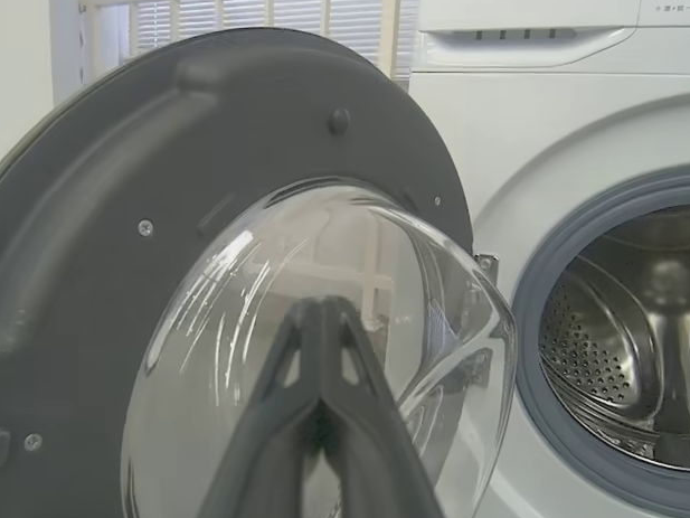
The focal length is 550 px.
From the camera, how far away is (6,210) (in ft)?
0.662

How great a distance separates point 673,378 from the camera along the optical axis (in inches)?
30.30

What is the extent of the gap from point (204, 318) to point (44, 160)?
0.095 m

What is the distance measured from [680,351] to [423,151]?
0.575 meters

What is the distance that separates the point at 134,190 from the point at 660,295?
75.7cm

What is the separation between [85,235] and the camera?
208 mm

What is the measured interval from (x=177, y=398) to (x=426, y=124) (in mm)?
263

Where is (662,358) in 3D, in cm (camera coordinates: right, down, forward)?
(43.6, 13.6, 77.4)

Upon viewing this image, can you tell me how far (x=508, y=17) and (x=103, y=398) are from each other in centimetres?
44.7

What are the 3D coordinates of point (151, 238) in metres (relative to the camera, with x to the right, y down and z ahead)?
(-0.083, -0.008, 0.232)

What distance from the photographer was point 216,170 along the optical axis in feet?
0.831

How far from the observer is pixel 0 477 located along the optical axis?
0.622 feet

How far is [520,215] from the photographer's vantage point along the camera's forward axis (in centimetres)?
52.9

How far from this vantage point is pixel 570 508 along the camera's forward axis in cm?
56.9

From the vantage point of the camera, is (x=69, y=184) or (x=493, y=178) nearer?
(x=69, y=184)

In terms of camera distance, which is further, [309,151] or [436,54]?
[436,54]

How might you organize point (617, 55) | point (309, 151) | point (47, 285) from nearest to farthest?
point (47, 285)
point (309, 151)
point (617, 55)

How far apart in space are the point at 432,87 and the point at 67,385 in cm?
42.3

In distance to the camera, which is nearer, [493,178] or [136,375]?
[136,375]

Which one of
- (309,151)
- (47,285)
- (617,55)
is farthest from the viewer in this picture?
(617,55)

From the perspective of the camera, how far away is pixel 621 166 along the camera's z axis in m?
0.482

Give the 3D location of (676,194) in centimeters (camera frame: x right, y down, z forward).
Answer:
(28.0, -5.5, 46.8)

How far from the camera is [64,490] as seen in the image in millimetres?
212
